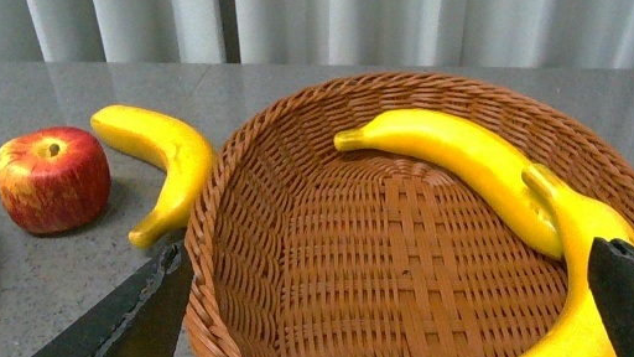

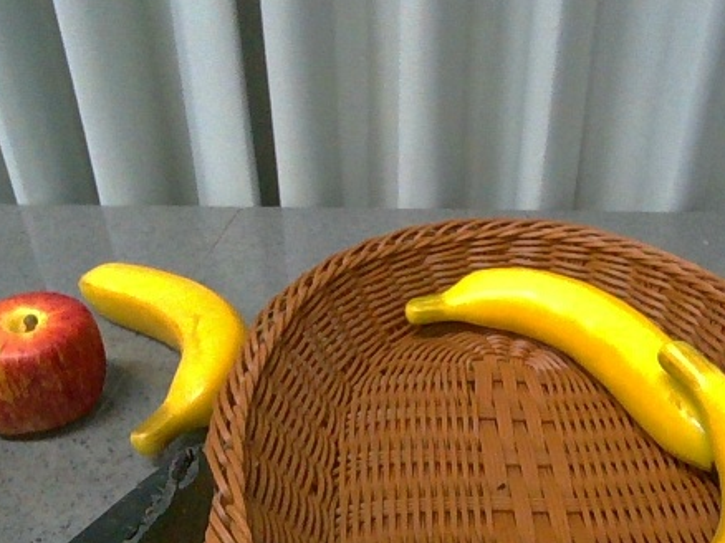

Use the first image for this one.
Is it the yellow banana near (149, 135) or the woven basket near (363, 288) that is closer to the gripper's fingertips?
the woven basket
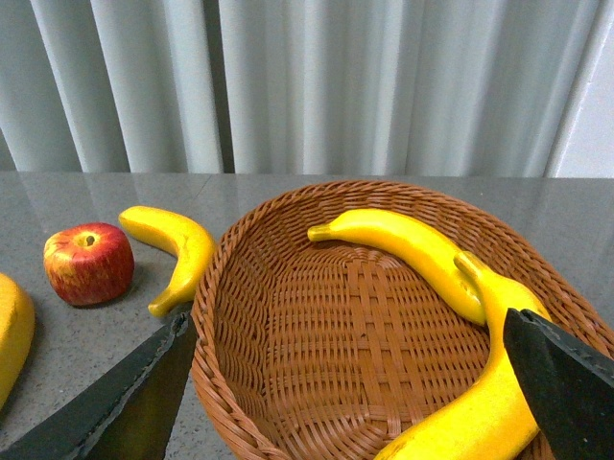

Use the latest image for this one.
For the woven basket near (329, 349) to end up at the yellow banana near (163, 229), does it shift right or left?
left
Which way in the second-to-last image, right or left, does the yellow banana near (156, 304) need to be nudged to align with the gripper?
right
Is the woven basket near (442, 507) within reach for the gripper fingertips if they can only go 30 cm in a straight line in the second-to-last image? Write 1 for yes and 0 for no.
1
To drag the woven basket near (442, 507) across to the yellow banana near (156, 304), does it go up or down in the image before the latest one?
up
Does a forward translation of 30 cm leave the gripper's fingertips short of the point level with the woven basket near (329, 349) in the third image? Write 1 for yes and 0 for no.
0
